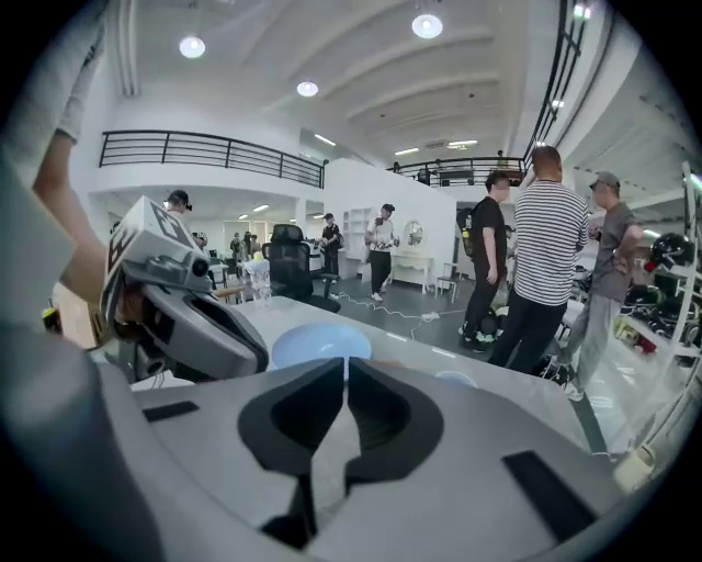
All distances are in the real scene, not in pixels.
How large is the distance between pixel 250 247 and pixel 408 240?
4.163 meters

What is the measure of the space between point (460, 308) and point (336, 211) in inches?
162.52

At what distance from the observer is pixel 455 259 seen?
14.224 feet

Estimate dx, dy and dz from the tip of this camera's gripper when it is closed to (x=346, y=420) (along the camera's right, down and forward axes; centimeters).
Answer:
(0.3, 19.4, 12.2)

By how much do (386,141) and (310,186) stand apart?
442.5cm

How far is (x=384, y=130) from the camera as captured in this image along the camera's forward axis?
530.7cm

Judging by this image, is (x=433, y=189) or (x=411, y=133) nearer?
(x=433, y=189)

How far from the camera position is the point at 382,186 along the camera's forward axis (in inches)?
151.72

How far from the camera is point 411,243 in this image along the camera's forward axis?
3.649 m

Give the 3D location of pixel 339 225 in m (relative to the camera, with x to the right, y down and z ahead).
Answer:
(-0.272, -1.505, 4.776)

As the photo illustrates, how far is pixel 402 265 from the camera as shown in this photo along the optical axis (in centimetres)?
369.2

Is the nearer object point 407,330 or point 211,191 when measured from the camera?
point 407,330

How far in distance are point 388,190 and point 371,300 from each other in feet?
9.069

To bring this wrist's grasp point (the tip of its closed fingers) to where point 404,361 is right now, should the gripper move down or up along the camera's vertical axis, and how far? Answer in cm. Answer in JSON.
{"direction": "down", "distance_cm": 16.4}

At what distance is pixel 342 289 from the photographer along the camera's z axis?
3567 millimetres

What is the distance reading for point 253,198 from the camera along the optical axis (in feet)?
13.620

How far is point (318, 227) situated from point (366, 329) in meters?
5.803

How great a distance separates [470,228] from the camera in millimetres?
1365

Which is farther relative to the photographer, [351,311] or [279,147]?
[279,147]

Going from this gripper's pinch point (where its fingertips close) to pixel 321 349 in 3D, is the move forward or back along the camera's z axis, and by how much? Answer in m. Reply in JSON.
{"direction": "forward", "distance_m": 0.318}

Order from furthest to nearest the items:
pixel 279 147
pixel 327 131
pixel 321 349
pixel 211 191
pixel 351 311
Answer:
pixel 327 131 > pixel 279 147 > pixel 211 191 > pixel 351 311 > pixel 321 349

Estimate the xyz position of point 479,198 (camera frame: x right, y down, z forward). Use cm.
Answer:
(342.9, -204.1, 340.6)

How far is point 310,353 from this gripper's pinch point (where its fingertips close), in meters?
0.347

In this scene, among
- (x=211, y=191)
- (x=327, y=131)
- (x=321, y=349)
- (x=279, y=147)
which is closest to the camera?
(x=321, y=349)

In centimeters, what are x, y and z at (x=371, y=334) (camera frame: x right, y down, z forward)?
(7.3, 18.7, 51.3)

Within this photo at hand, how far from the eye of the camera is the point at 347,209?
455.8cm

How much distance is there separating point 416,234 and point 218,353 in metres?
3.974
